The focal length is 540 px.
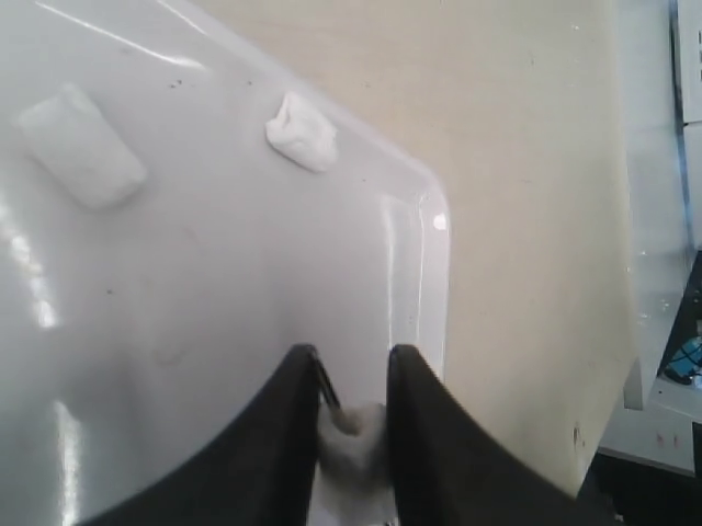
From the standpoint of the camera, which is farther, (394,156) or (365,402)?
(394,156)

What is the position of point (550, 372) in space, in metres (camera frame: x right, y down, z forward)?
(0.166, 0.110, 0.448)

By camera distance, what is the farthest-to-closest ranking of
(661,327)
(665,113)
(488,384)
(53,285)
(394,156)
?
1. (665,113)
2. (661,327)
3. (488,384)
4. (394,156)
5. (53,285)

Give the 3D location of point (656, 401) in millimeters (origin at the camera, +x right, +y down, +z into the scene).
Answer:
(869, 461, 1543)

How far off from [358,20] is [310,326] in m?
0.143

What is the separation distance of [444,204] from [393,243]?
0.046 meters

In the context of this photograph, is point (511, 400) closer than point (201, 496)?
No

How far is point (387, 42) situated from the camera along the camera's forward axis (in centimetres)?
27.0

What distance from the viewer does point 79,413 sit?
0.134 metres

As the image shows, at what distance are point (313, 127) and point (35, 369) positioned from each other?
0.125 metres

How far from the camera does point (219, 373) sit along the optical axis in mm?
169

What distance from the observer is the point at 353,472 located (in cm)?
10.5

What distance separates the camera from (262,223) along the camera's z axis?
0.188 m

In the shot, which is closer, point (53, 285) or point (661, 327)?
point (53, 285)

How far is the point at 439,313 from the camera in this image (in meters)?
0.279

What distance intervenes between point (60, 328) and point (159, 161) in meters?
0.053

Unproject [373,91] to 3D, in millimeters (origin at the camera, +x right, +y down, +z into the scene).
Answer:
(12, -70, 257)

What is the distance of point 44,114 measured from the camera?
0.133 metres

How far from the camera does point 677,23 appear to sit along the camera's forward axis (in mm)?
1271

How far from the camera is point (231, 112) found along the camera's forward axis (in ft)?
0.592

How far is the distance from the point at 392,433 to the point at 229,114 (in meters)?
0.118

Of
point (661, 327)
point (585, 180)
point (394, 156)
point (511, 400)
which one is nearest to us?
point (394, 156)

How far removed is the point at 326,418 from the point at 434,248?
17.9 centimetres
